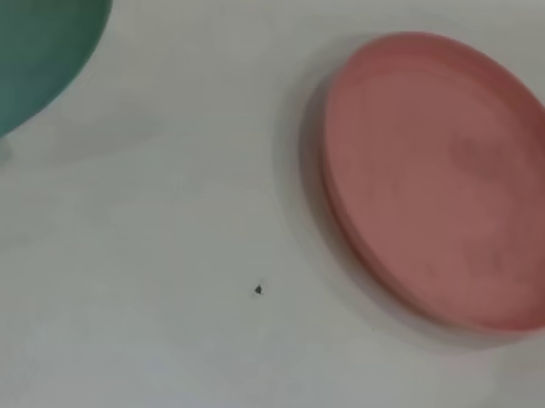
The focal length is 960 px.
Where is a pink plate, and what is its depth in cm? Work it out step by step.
Position in the image: (457, 187)
Edge pixels: (381, 37), (527, 329)
Span in the image = sqrt((527 - 381)^2 + (329 - 37)^2) = 326 px
True span ≈ 13.6 cm
Depth = focal length * true span / span in the image = 960 * 13.6 / 326 = 40.0 cm
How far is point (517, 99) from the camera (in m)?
0.445
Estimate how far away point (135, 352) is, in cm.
31.2
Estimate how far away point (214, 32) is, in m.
0.376
